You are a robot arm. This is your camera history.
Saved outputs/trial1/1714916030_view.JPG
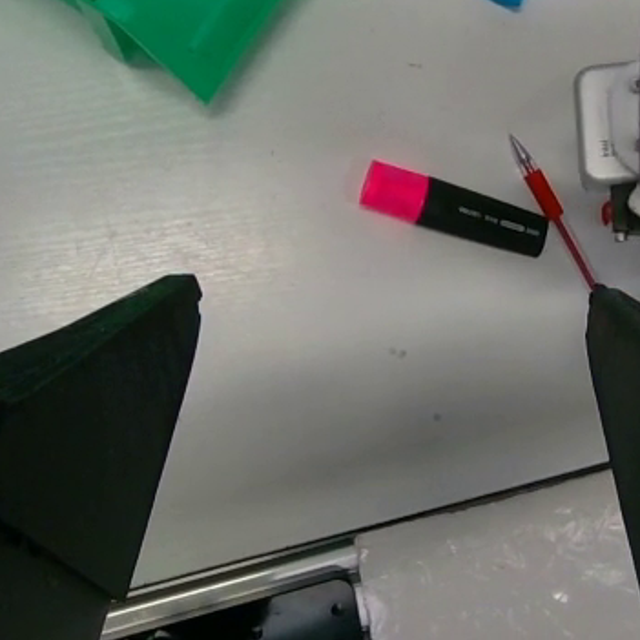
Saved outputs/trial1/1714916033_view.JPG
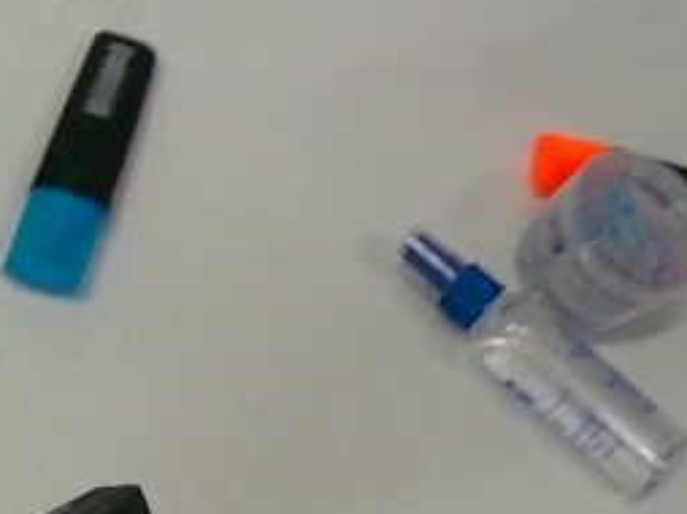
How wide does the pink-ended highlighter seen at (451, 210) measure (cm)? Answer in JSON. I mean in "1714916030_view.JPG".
{"result_cm": 2.7}
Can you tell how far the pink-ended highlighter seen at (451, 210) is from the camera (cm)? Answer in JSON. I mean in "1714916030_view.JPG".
{"result_cm": 38.4}
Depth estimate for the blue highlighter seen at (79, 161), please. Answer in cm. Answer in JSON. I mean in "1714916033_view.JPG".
{"result_cm": 37.2}
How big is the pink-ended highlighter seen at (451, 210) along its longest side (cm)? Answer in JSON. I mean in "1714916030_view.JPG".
{"result_cm": 10.6}
